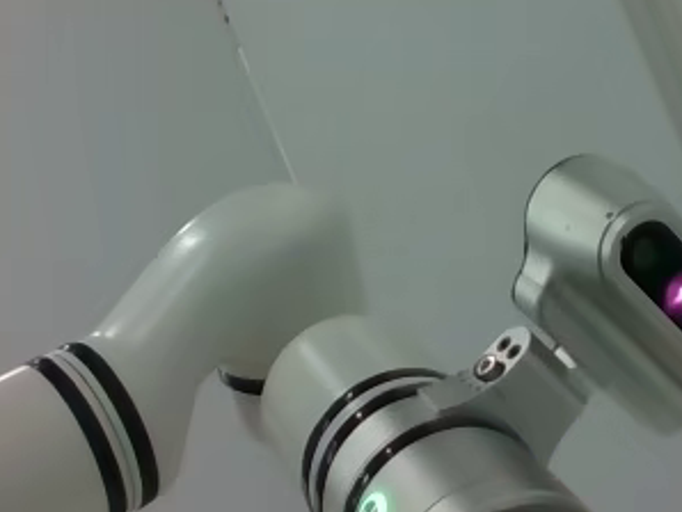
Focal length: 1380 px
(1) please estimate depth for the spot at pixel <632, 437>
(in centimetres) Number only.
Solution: 104.7
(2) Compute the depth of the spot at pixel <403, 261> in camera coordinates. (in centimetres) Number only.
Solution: 110.5
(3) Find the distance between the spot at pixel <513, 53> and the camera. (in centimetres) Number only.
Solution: 107.9
